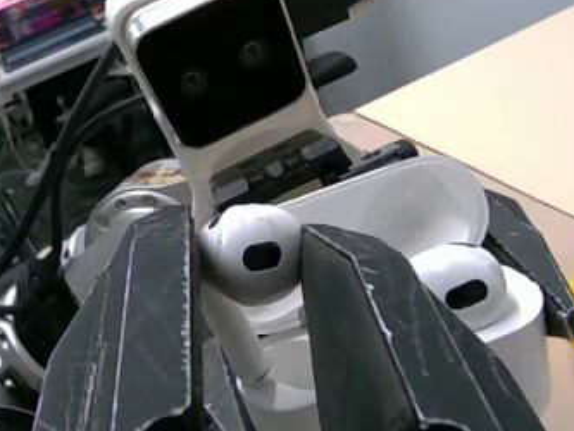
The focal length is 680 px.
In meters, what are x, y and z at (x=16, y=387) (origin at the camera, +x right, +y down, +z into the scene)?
(-0.124, 0.079, 0.300)

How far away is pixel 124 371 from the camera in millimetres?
63

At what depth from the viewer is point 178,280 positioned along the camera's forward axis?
0.247 feet

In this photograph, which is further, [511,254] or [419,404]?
[511,254]

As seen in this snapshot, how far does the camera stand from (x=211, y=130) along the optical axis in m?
0.188

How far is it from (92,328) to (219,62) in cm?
12.0

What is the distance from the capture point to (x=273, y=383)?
14.2cm

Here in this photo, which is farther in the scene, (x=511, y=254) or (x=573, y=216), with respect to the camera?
(x=573, y=216)

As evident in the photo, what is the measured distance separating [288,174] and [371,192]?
33mm

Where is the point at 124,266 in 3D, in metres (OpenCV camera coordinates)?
(-0.019, 0.006, 0.078)

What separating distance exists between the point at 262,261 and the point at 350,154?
0.107 meters

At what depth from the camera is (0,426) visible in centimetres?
29.5

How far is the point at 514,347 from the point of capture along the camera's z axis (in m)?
0.131

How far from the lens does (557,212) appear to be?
1.715ft

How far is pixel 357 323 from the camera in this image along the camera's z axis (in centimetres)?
7.6

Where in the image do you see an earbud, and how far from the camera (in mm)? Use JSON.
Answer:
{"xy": [254, 245], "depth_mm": 98}

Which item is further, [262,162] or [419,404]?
[262,162]

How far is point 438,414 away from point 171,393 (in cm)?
2.4
